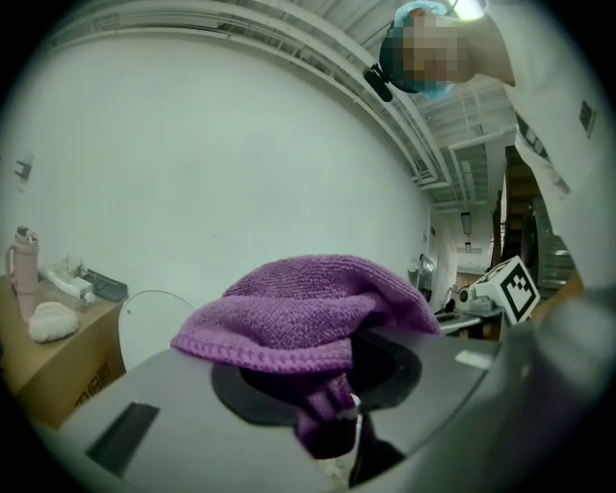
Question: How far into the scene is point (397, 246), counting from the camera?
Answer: The depth is 151.5 centimetres.

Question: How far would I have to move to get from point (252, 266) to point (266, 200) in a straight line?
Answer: roughly 36.4 centimetres

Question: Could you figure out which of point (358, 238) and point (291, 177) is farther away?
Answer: Point (358, 238) lies farther out.

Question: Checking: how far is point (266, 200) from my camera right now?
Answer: Maybe 76.7 centimetres.

